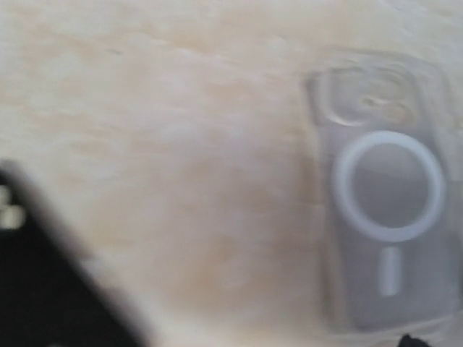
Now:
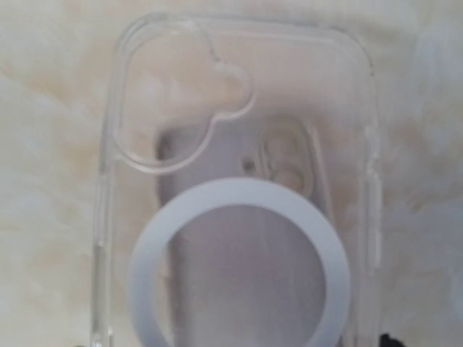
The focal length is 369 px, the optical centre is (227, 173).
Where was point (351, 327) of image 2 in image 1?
[447, 216]
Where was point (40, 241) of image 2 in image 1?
[194, 158]
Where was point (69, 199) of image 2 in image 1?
[218, 125]
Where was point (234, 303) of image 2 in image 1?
[363, 195]
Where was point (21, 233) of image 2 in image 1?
[176, 154]
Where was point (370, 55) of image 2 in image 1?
[433, 22]
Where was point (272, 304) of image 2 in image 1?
[391, 195]
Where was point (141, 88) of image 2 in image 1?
[267, 43]
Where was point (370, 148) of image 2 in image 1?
[442, 88]
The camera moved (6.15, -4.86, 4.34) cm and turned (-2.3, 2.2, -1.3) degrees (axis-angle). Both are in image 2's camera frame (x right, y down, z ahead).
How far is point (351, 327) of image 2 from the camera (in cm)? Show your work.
In image 1: (447, 216)
Lens distortion: too large to triangulate
Depth by eye ~ 15.0 cm
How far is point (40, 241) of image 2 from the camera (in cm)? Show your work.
In image 1: (194, 158)
Lens distortion: too large to triangulate
Depth by eye ~ 16.0 cm
